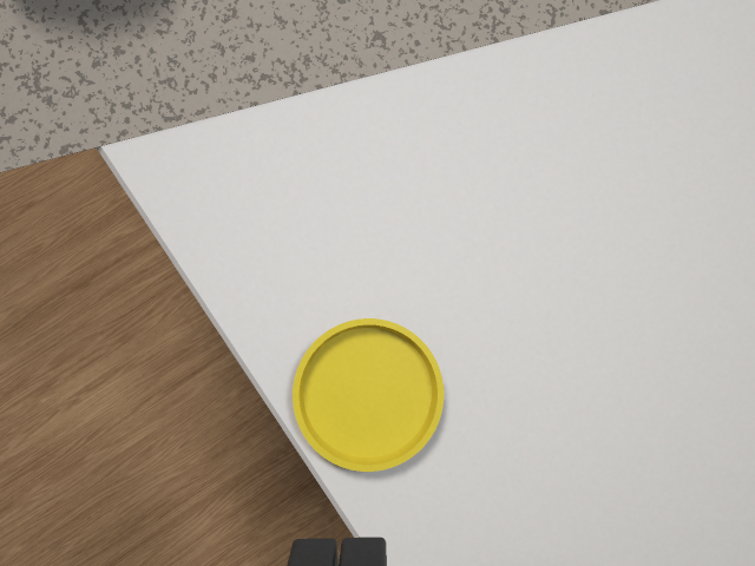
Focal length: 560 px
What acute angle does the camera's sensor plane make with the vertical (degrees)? 85 deg.
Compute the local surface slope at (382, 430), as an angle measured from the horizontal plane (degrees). 0 deg.
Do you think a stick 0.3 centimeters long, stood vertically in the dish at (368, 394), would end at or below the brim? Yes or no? Yes.
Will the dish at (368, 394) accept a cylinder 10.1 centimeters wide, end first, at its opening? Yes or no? No.
